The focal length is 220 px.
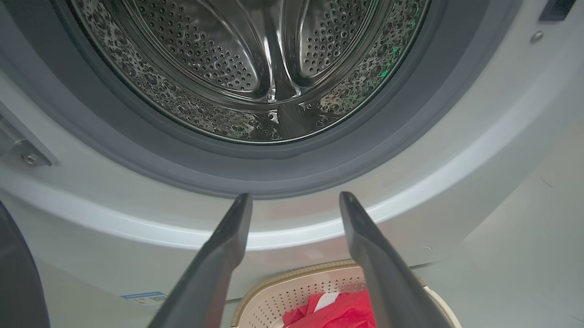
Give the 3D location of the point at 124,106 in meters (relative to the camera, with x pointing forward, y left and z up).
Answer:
(0.178, 0.137, 0.056)

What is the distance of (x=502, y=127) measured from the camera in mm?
199

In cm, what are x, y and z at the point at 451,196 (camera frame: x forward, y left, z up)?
(27.9, -20.1, -2.8)

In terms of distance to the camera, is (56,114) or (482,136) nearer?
(56,114)

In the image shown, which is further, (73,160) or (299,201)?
(299,201)

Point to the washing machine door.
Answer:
[18, 274]

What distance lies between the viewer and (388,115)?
0.686 feet

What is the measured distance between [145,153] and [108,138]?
27mm

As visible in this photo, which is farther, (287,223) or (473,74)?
(287,223)

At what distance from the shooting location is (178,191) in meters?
0.22

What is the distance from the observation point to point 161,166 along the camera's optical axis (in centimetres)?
19.8

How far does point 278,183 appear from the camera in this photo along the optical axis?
0.24 m

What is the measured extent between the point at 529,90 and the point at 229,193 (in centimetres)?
28.1

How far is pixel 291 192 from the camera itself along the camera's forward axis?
25.3 centimetres

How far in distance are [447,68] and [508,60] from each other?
1.88 inches

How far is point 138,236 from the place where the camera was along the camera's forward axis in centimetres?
23.8

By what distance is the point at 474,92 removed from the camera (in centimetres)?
18.5

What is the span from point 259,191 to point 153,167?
0.336 feet
